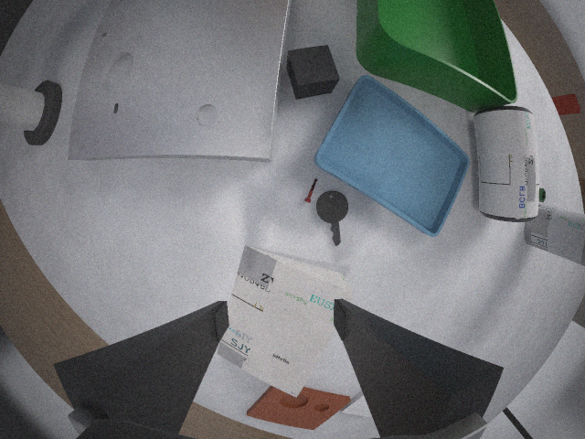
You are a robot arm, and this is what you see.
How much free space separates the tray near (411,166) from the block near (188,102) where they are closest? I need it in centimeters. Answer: 3.5cm
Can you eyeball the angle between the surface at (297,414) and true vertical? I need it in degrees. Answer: 90°
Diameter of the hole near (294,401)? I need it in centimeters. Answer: 3.7cm
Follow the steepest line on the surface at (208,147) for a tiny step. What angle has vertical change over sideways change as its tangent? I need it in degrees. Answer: 0°
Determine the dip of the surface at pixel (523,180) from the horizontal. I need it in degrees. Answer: 31°
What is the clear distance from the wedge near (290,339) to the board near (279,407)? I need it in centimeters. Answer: 1.9cm
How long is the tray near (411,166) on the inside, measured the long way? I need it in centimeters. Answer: 13.3cm
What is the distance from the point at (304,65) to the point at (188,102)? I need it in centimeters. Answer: 8.9cm
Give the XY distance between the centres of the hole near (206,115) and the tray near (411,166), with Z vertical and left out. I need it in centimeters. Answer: 16.3cm
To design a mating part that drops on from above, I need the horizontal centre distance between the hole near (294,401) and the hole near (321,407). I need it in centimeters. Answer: 4.4cm
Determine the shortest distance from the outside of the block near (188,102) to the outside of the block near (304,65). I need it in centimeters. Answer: 0.4cm
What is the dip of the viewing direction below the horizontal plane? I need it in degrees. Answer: 79°
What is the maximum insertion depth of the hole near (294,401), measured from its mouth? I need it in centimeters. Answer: 0.5cm
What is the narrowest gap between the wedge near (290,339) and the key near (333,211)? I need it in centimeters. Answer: 2.4cm
